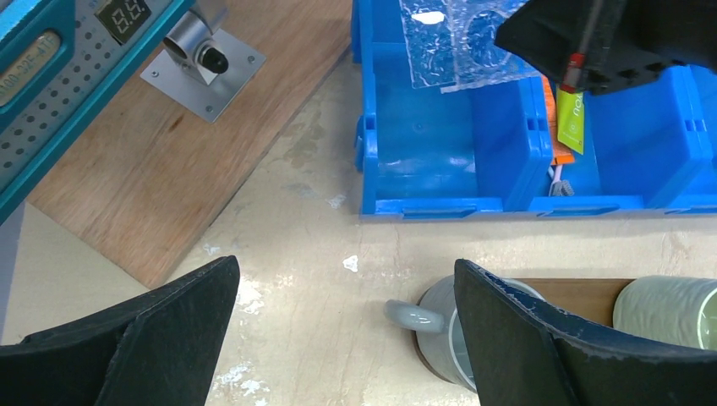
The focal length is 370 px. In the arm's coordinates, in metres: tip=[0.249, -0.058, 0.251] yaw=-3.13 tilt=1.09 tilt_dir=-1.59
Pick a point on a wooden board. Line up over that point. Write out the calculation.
Wooden board: at (148, 177)
Going straight down, the gripper lands at: (338, 286)
Offset right in the image ~ -0.202 m
Offset up in the image ~ 0.108 m
Image right, in the arm's axes = (cos(yaw), sin(yaw)) = (cos(-3.13), sin(-3.13)) = (-1.000, -0.012)
Image up, in the arm's axes = (-sin(yaw), cos(yaw)) = (0.012, -1.000)
Move = offset right * image right + offset up * image up = -0.202 * (-1.000, -0.012) + 0.108 * (0.012, -1.000) = (0.203, -0.106) m
New position = tip + move = (0.249, -0.058) + (0.203, -0.106) = (0.452, -0.164) m
Length of the move = sqrt(0.203**2 + (-0.106)**2) = 0.229 m
Lined up before the move (within 0.02 m)? 0.229 >= 0.02, so no
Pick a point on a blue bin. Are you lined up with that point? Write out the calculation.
Blue bin: at (454, 150)
Going straight down, the gripper lands at: (338, 286)
Offset right in the image ~ 0.131 m
Offset up in the image ~ 0.156 m
Image right, in the arm's axes = (cos(yaw), sin(yaw)) = (cos(-3.13), sin(-3.13)) = (-1.000, -0.012)
Image up, in the arm's axes = (-sin(yaw), cos(yaw)) = (0.012, -1.000)
Move = offset right * image right + offset up * image up = 0.131 * (-1.000, -0.012) + 0.156 * (0.012, -1.000) = (-0.129, -0.158) m
New position = tip + move = (0.249, -0.058) + (-0.129, -0.158) = (0.120, -0.216) m
Length of the move = sqrt((-0.129)**2 + (-0.158)**2) = 0.204 m
Lined up (within 0.02 m)? 0.204 >= 0.02, so no
